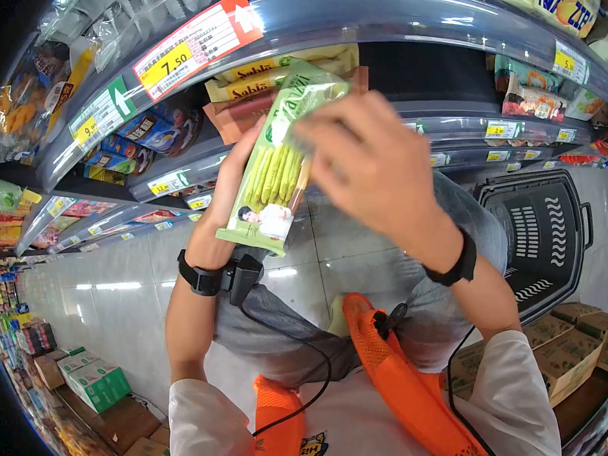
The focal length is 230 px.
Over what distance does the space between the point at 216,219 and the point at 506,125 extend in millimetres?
474

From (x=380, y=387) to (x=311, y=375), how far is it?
17.0 cm

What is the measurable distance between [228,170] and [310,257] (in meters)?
0.625

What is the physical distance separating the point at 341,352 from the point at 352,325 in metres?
0.066

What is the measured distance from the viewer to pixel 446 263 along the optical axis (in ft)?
0.653

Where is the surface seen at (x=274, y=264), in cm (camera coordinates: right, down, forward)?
(-10.3, 12.8, 80.6)

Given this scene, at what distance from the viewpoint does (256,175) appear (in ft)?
0.683

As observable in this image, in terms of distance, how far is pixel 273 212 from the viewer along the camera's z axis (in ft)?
0.725

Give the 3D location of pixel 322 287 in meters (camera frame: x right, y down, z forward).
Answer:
(0.062, 0.209, 0.796)

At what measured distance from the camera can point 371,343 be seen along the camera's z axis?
0.363 metres

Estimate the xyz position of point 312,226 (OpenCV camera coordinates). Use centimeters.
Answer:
(2.8, -0.6, 79.5)

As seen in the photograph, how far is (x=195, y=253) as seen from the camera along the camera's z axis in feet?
0.792

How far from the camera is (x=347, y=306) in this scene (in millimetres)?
526

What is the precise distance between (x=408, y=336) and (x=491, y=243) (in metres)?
0.241

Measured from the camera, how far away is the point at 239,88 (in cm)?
25.7

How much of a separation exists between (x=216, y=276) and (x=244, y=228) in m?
0.082

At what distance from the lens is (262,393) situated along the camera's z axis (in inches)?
13.34

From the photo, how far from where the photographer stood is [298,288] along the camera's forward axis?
804mm
